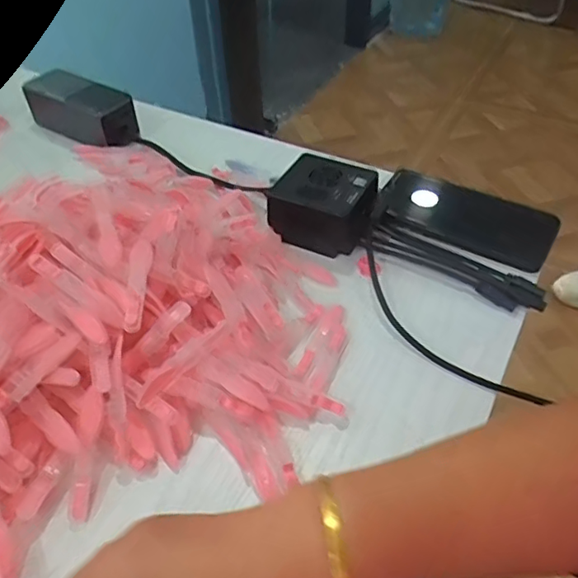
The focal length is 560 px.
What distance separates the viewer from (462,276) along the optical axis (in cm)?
46.1

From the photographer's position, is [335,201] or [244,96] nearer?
[335,201]

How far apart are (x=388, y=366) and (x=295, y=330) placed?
2.88 inches

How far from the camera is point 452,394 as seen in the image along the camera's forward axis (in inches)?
15.33

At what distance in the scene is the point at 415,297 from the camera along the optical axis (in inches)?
17.56

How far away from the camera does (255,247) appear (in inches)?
18.38

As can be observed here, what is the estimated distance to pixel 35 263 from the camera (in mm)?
377

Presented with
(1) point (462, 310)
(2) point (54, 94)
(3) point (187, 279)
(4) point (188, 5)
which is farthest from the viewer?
(4) point (188, 5)

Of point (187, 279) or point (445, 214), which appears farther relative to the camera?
point (445, 214)

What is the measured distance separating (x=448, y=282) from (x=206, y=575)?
303mm

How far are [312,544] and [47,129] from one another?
22.09 inches

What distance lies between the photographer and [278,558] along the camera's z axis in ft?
0.812

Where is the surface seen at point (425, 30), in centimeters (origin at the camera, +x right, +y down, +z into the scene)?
(59.3, -112.8, 243.4)

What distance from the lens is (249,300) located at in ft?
1.349

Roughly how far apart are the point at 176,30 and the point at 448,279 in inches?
53.32

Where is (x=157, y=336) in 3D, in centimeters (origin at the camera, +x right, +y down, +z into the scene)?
(-8.8, 3.2, 37.5)

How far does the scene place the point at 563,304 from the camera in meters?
1.546

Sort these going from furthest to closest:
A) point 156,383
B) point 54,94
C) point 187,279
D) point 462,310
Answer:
point 54,94 → point 462,310 → point 187,279 → point 156,383

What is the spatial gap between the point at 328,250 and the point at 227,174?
0.150 meters

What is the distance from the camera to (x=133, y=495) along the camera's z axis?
34.2 centimetres

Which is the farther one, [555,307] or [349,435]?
[555,307]

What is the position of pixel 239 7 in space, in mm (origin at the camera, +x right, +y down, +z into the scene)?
(-142, -808, 1602)

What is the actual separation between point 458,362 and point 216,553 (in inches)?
8.85
